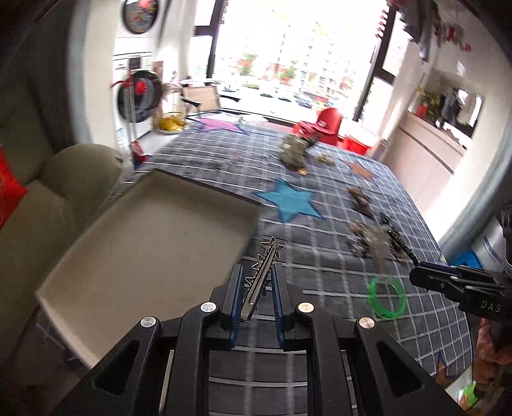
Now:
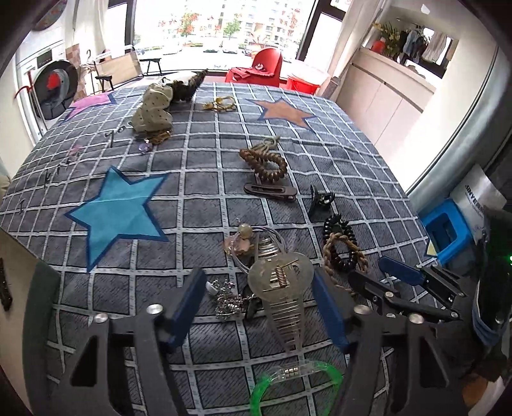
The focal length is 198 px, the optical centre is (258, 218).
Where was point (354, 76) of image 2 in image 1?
[400, 141]
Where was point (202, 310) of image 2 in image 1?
[346, 249]
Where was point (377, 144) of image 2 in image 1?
[414, 203]
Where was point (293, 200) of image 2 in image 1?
[372, 217]
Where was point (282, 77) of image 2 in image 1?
[339, 135]
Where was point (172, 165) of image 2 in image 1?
[314, 188]
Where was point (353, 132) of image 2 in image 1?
[399, 189]
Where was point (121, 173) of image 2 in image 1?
[287, 183]
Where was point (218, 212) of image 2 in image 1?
[343, 214]
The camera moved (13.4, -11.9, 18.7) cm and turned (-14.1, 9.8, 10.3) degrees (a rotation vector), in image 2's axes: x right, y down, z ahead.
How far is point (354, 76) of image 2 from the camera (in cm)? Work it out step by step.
In image 1: (400, 141)
Lens distortion: too large to triangulate
Estimated depth: about 140.0 cm
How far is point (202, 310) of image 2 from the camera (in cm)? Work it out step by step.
In image 1: (346, 249)
Lens distortion: too large to triangulate
Estimated depth: about 13.6 cm
